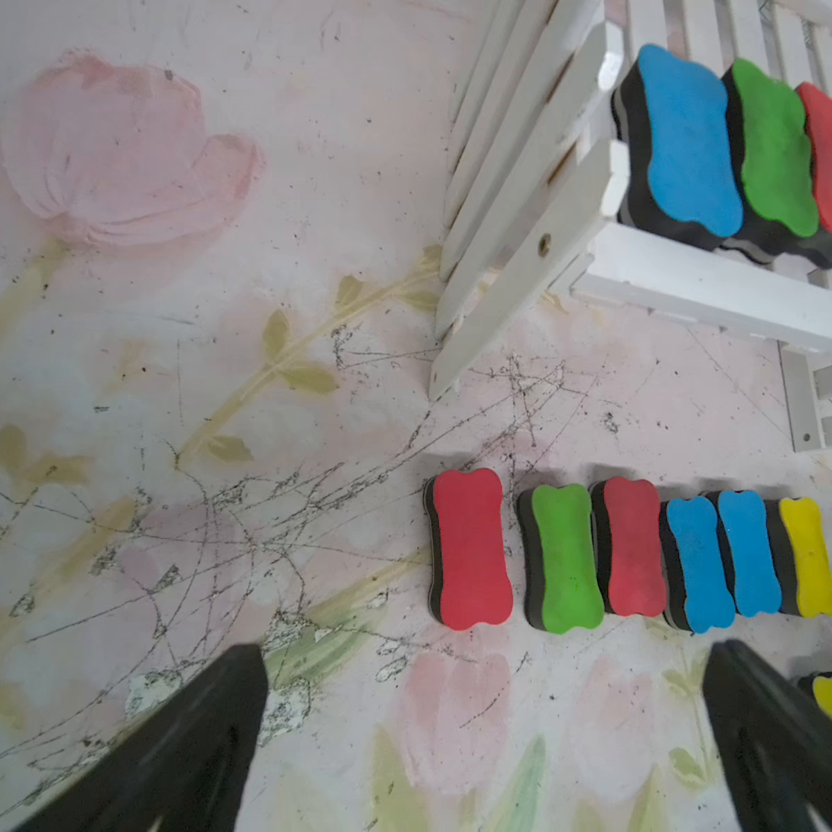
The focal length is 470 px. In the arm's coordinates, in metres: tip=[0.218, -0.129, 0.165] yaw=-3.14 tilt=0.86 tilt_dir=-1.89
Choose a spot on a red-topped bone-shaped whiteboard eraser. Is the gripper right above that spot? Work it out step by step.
Red-topped bone-shaped whiteboard eraser: at (464, 498)
Spot straight below the gripper: (380, 617)
Error right in the image: about 0.034 m
Error up in the image: about 0.052 m
Image right, in the arm's axes = (cos(yaw), sin(yaw)) = (cos(-3.14), sin(-3.14)) = (-1.000, -0.002)
Image up, in the arm's axes = (-sin(yaw), cos(yaw)) = (0.002, -1.000)
Move = error right * image right + error up * image up = 0.034 * (-1.000, -0.002) + 0.052 * (0.002, -1.000) = (-0.034, -0.052) m
Target = tip + move = (0.218, -0.129) + (-0.034, -0.052) = (0.184, -0.181) m
Distance to move = sqrt((-0.034)^2 + (-0.052)^2) = 0.062 m
Lined up (within 0.02 m)? 0.062 >= 0.02, so no
